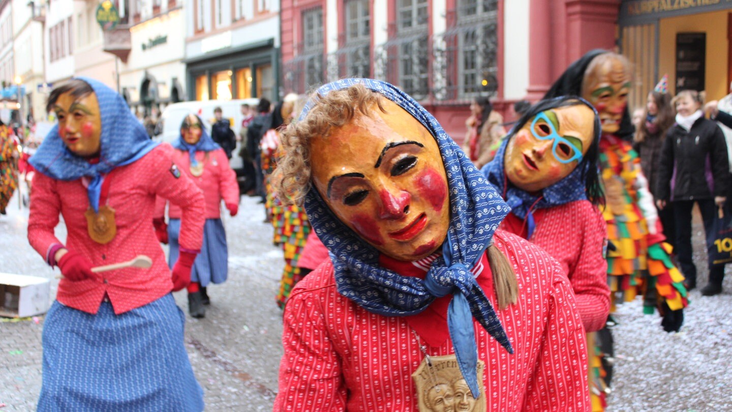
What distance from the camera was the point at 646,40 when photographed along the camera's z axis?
38.0 feet

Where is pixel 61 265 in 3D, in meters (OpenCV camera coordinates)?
(-1.37, 0.27, 3.45)

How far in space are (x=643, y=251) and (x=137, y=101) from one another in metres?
31.0

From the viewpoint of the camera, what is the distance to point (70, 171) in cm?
355

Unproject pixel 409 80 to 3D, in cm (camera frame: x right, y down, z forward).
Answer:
(93, -266, 1619)

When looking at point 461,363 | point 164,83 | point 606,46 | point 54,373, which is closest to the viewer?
point 461,363

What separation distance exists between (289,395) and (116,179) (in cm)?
227

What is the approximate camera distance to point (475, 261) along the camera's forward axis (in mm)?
1645

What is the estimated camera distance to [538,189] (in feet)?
9.97

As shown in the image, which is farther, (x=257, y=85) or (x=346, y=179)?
(x=257, y=85)

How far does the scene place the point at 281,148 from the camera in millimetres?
1826

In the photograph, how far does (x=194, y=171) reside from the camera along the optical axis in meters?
6.89

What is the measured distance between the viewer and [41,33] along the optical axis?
2066 inches

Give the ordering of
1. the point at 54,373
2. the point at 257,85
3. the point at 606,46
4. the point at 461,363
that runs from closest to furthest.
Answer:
the point at 461,363
the point at 54,373
the point at 606,46
the point at 257,85

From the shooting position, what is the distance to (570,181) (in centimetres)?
304

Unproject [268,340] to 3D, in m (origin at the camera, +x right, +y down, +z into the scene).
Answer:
(-0.75, 1.03, 5.91)

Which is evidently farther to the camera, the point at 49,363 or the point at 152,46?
the point at 152,46

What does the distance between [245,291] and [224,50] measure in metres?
18.2

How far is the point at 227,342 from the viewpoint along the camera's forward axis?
232 inches

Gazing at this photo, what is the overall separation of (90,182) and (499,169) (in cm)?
189

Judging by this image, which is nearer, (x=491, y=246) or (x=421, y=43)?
(x=491, y=246)

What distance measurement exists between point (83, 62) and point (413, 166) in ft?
140

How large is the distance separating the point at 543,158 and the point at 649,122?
5605 millimetres
